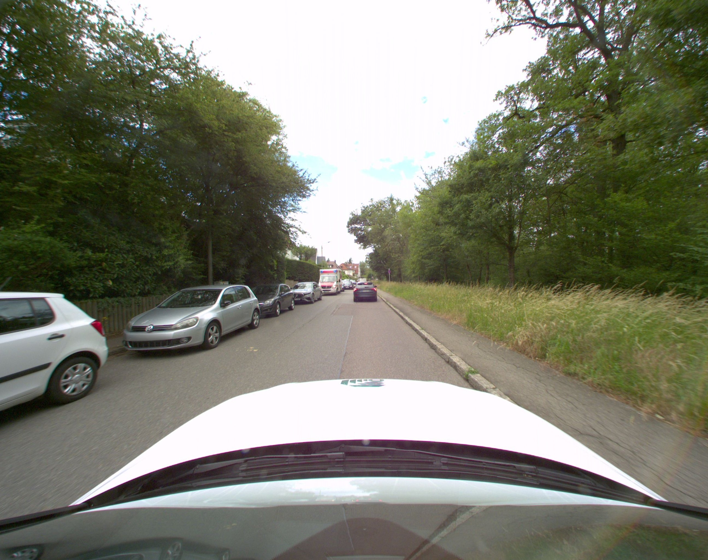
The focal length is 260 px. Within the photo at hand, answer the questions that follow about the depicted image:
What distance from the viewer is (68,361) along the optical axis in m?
3.47

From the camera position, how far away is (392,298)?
2048 cm

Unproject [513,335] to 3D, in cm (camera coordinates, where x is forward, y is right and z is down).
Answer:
(560, 326, 119)

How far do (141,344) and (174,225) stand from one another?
5380mm

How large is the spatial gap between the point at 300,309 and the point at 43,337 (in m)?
11.5

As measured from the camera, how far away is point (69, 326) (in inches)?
138

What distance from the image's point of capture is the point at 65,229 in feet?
22.5

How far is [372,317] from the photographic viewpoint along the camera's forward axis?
36.1 feet

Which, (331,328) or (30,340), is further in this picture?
(331,328)

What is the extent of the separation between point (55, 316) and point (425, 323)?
7.91 metres

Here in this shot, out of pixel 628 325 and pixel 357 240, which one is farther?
pixel 357 240

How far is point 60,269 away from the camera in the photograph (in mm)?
6328

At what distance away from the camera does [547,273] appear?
11.5 metres

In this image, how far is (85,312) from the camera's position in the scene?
3.87 metres

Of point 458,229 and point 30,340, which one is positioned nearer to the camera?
point 30,340

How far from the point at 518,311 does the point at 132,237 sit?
11.1 m

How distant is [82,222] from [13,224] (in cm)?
118

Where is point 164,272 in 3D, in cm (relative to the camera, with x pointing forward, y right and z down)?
(933, -684, -21)

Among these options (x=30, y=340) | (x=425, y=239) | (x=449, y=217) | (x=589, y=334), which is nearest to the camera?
(x=30, y=340)

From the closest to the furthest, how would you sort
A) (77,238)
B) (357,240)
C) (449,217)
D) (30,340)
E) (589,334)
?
(30,340) → (589,334) → (77,238) → (449,217) → (357,240)

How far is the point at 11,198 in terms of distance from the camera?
19.9ft

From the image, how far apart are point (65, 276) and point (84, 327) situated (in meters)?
4.83

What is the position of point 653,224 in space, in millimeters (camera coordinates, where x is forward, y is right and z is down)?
(8628, 9604, -1723)
